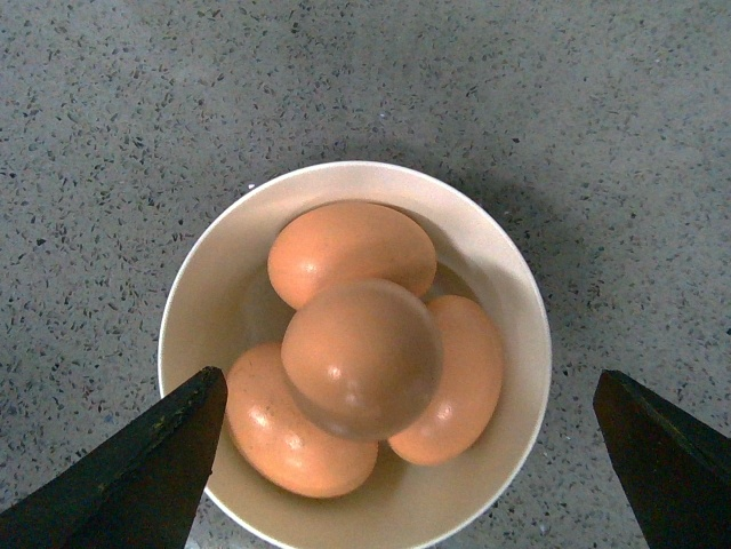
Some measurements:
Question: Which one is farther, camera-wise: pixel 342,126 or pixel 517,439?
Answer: Pixel 342,126

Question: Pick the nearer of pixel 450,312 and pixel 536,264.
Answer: Pixel 450,312

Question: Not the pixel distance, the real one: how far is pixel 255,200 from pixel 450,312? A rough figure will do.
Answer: 72 millimetres

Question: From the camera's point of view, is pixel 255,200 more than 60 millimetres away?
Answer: Yes

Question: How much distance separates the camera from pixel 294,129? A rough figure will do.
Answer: 192 millimetres

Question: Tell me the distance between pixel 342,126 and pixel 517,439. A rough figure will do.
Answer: 139 millimetres

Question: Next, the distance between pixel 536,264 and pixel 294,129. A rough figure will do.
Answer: 117 millimetres

